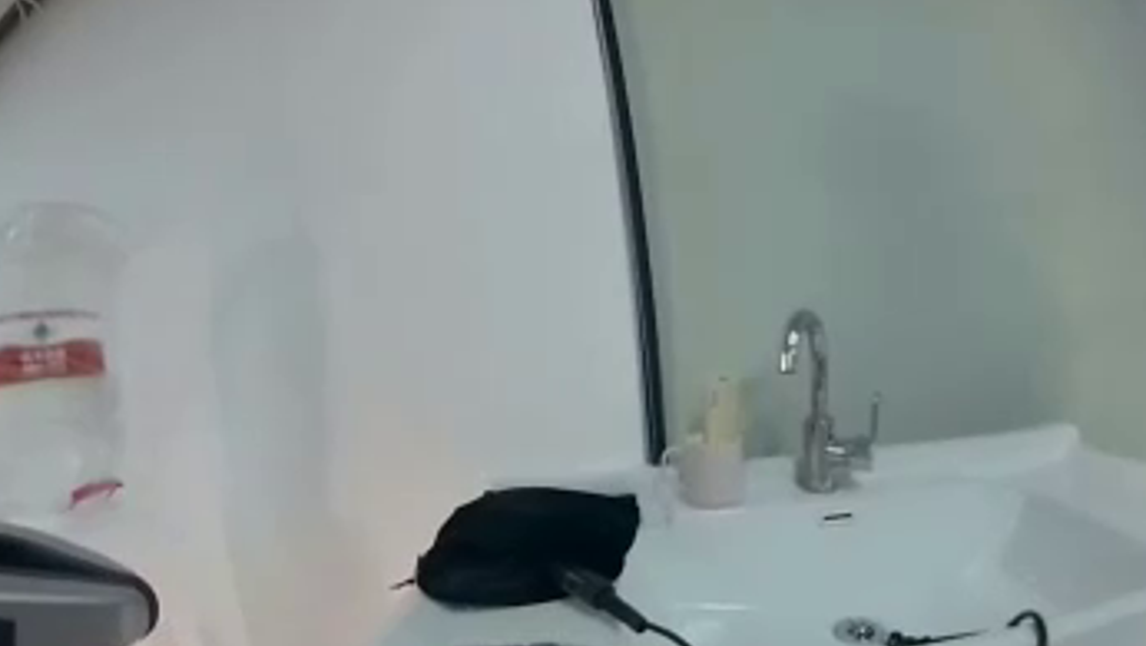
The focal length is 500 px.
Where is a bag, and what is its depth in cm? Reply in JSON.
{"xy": [501, 548], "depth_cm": 47.3}
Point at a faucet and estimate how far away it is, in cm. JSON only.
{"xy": [826, 458], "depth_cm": 63.1}
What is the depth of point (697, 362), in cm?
84.4
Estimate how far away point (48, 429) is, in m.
0.575
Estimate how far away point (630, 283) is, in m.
0.749
